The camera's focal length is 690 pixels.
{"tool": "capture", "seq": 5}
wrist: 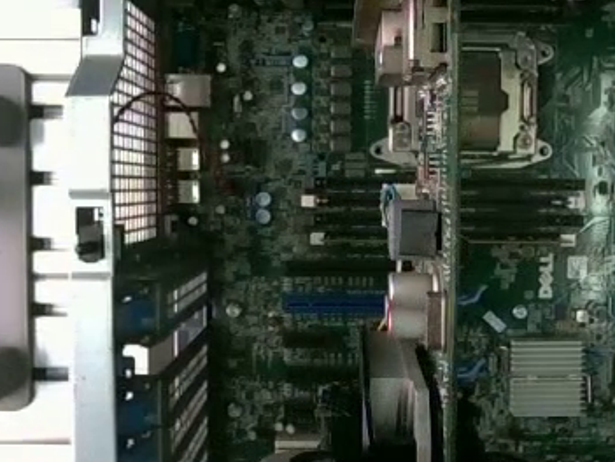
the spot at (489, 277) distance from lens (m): 0.391
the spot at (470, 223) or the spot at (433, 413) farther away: spot at (470, 223)
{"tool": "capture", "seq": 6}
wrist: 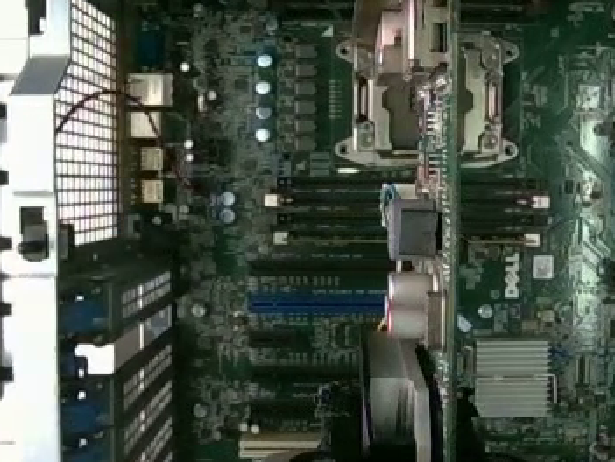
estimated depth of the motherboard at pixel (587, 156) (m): 0.383
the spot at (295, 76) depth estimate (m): 0.389
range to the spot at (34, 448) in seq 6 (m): 0.258
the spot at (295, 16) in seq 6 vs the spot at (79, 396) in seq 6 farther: spot at (295, 16) in seq 6
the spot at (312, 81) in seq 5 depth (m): 0.390
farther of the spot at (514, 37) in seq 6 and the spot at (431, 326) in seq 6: spot at (514, 37) in seq 6
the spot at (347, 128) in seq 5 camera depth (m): 0.385
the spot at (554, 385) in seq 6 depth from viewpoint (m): 0.388
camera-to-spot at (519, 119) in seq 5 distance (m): 0.381
